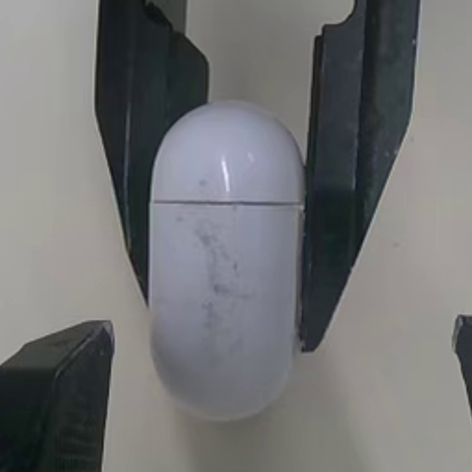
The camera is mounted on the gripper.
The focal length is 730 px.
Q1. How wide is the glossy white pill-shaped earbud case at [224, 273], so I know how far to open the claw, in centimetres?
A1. 2.1 centimetres

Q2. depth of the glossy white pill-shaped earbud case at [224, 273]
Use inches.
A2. 3.8 inches

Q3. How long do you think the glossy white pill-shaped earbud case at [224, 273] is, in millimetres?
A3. 45 millimetres

